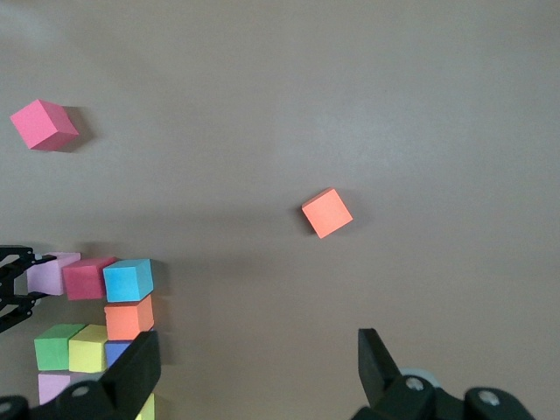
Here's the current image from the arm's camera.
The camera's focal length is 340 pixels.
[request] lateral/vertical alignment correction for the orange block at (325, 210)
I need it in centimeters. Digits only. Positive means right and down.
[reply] +8.6, -1.6
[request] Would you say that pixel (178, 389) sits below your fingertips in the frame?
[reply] yes
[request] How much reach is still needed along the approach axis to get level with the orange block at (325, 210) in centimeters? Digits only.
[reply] 39.0
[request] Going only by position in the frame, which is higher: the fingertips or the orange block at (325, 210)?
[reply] the orange block at (325, 210)
